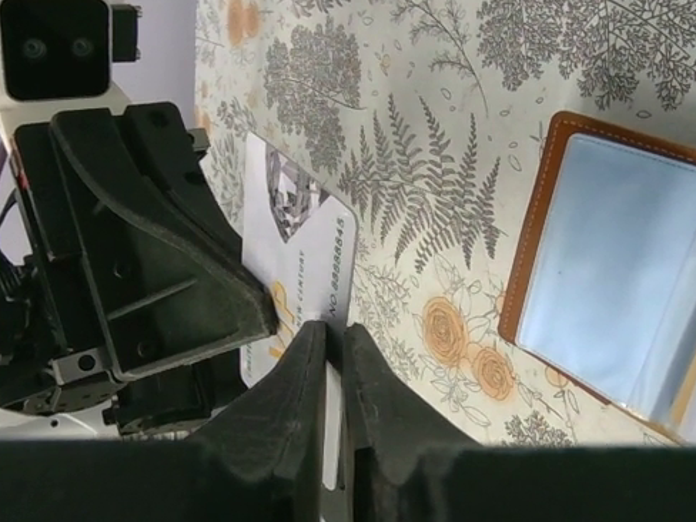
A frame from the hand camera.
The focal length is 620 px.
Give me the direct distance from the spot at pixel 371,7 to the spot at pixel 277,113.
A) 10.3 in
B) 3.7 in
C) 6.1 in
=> C)
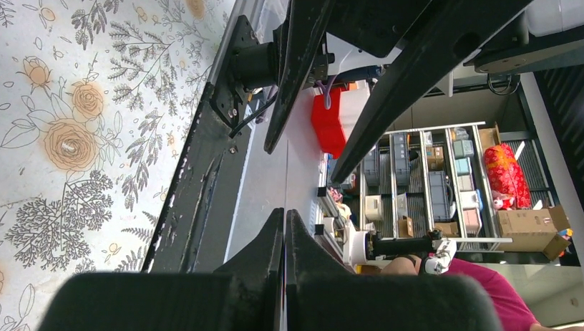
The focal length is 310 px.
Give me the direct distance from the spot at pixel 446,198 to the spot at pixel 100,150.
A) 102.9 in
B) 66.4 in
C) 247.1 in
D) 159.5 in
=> D)
